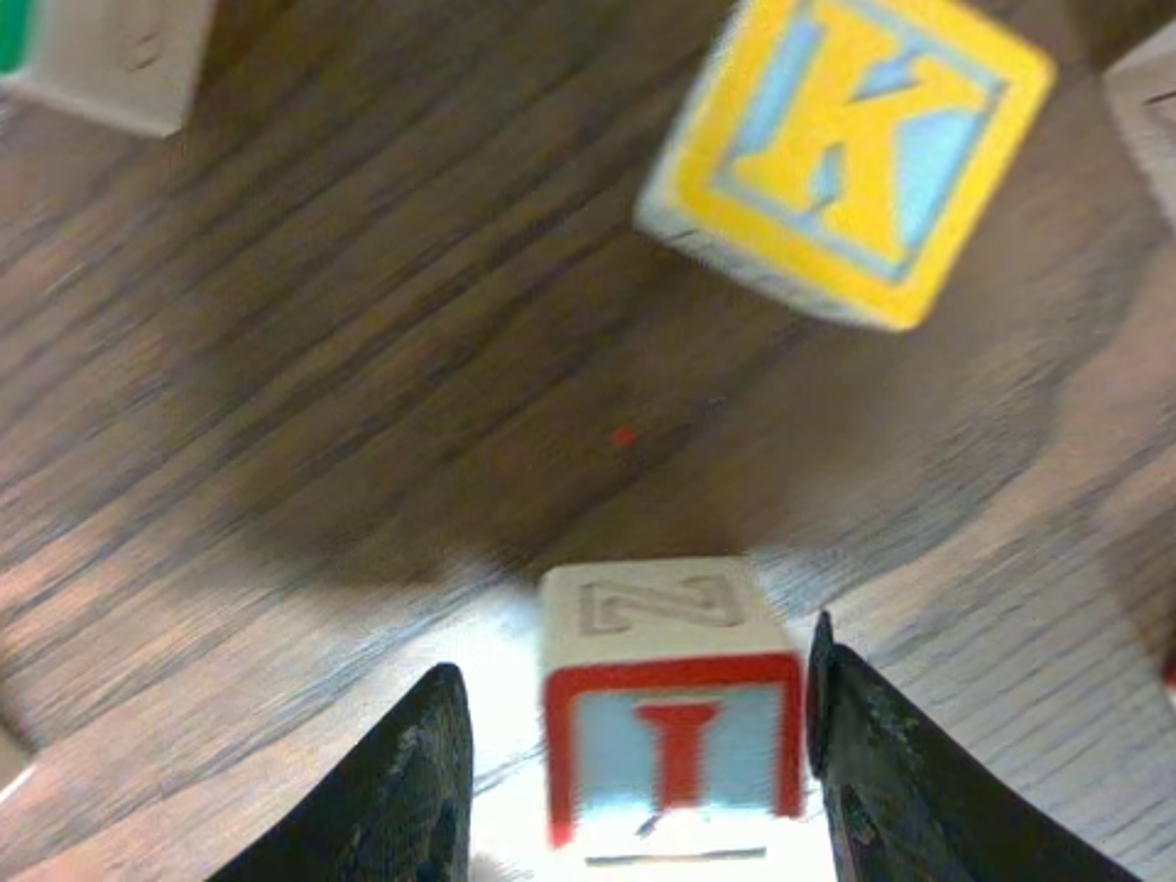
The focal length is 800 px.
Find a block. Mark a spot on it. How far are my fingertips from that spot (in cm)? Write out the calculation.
Where the fingertips would meet: at (622, 729), depth: about 9.5 cm
Block: at (863, 101), depth: about 7.8 cm
Forward = object depth - fingertip depth = 7.8 - 9.5 = -1.7 cm
Right of the fingertips: about 2.4 cm
Down from the fingertips: about -6.8 cm
Distance = sqrt(forward^2 + right^2 + down^2) = sqrt((-1.7)^2 + 2.4^2 + (-6.8)^2) = 7.4 cm
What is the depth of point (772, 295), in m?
0.108
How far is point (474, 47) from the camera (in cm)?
10.3
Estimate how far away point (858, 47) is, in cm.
7.7
